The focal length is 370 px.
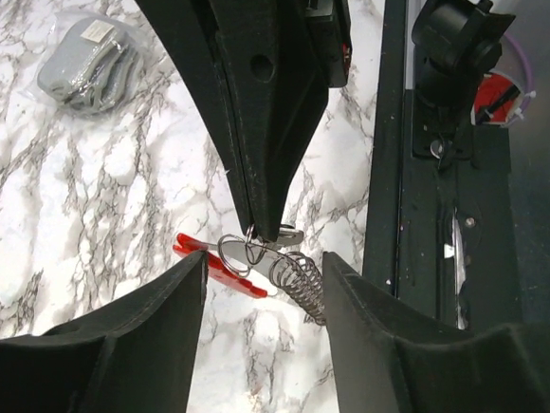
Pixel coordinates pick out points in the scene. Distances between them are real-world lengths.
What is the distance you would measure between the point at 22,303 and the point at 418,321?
0.489 m

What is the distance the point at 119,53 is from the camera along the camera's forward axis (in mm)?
547

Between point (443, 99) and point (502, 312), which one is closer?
point (502, 312)

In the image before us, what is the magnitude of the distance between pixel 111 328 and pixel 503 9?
0.420 meters

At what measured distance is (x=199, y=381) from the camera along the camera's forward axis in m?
0.374

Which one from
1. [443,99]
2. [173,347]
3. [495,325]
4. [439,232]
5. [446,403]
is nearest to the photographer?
[446,403]

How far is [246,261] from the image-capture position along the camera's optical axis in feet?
0.630

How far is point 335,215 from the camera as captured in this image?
438mm

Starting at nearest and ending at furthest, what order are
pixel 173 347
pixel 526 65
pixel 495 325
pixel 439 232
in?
1. pixel 173 347
2. pixel 495 325
3. pixel 439 232
4. pixel 526 65

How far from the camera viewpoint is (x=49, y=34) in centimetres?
64.3

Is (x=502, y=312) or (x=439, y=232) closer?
(x=502, y=312)

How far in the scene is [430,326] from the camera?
0.246ft

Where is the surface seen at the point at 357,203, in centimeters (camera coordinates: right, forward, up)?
(9.8, 44.0, 0.3)

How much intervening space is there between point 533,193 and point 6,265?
637 mm

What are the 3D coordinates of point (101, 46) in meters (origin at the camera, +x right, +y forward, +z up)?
(-0.245, 0.527, 0.226)

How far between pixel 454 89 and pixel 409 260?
21.1cm

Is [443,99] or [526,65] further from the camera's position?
[526,65]

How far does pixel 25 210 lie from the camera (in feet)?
1.602

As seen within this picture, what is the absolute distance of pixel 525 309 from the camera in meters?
0.368

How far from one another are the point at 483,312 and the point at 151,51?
58.7 centimetres

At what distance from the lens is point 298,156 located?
0.594 ft

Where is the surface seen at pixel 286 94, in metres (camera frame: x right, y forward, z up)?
(0.005, 0.158, 0.047)

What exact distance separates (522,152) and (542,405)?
0.505 metres
